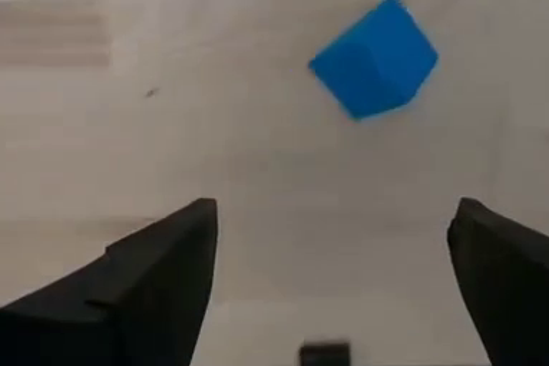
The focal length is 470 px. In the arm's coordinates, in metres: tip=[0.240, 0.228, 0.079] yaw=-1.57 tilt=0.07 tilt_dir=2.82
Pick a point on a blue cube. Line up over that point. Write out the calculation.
Blue cube: pixel (374, 56)
Spot straight below the gripper: (324, 97)
Offset right in the picture ≈ 0.017 m
Offset up in the picture ≈ 0.018 m
Picture right, in the arm's axes = (cos(yaw), sin(yaw)) = (cos(-1.57), sin(-1.57)) = (0.001, -1.000)
Picture up, in the arm's axes = (-sin(yaw), cos(yaw)) = (1.000, 0.001)
Move = offset right * picture right + offset up * picture up = 0.017 * (0.001, -1.000) + 0.018 * (1.000, 0.001) = (0.018, -0.017) m
Target = tip + move = (0.240, 0.228) + (0.018, -0.017) = (0.258, 0.211) m
Distance to move = sqrt(0.018^2 + (-0.017)^2) = 0.025 m
Lined up before the move (within 0.02 m)? 0.025 >= 0.02, so no
